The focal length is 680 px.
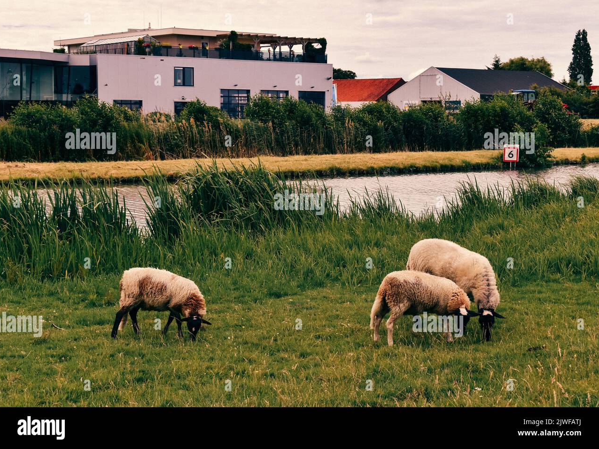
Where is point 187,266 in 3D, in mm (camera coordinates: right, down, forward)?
(-1953, 732, 11773)

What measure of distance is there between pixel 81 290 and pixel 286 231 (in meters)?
4.52

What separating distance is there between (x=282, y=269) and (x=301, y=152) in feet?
81.2

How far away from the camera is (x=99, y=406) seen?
5.93m

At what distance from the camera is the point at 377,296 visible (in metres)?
7.66

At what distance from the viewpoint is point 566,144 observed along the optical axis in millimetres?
46507

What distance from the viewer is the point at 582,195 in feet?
55.3

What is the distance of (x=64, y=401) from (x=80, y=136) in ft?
94.8

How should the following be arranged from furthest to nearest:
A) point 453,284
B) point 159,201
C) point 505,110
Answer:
point 505,110 → point 159,201 → point 453,284

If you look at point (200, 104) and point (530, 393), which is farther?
point (200, 104)

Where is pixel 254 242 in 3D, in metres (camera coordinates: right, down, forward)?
(-0.87, 0.35, 13.11)

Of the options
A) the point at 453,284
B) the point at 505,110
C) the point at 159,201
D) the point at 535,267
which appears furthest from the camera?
the point at 505,110

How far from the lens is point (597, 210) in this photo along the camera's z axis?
1473cm

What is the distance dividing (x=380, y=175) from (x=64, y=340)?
82.8 ft

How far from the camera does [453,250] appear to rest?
9.20 meters

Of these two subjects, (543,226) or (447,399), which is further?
(543,226)

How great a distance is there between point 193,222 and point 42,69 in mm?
44660

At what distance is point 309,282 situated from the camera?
11.1 metres

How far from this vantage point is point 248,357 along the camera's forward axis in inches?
289

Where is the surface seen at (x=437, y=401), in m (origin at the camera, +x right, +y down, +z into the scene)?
(1.19, 1.54, 5.88)

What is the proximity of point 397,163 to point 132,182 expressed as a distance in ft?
43.3

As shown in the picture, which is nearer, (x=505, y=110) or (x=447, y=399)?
(x=447, y=399)

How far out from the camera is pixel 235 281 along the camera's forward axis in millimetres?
11070
